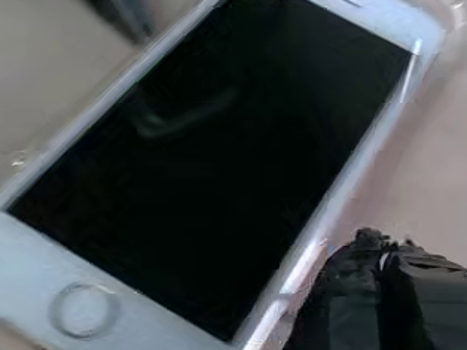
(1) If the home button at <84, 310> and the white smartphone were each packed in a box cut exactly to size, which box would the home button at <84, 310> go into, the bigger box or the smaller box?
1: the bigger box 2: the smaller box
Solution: 2: the smaller box
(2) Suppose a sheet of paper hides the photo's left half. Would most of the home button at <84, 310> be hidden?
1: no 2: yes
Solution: 2: yes
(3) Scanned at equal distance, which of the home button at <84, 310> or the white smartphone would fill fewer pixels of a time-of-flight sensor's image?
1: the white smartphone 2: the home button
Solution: 2: the home button
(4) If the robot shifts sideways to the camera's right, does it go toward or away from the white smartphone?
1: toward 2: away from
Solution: 2: away from
